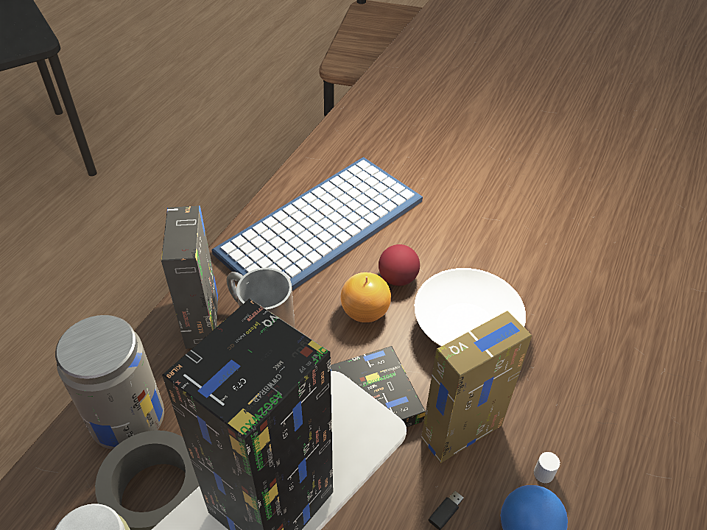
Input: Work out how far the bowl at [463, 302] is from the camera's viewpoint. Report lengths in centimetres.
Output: approx. 95.5 cm
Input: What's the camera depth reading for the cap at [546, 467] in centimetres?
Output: approx. 76.9 cm
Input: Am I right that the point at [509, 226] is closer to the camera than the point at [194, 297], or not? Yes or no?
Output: no
